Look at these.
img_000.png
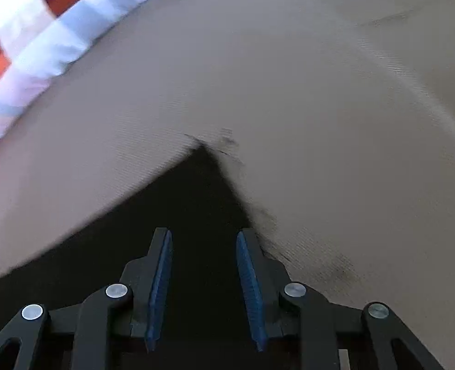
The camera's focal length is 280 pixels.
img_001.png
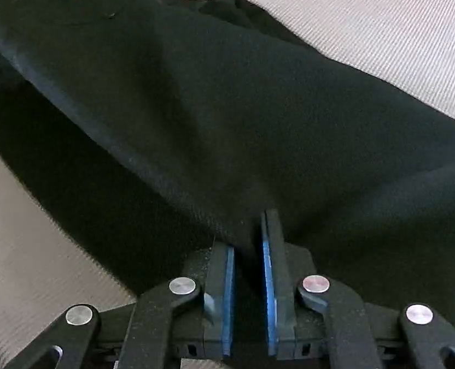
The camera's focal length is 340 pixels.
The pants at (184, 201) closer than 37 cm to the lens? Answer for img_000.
yep
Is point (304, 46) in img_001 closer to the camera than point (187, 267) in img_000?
nope
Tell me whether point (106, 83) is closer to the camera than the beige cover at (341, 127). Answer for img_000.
nope
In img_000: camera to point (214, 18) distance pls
31.1 cm
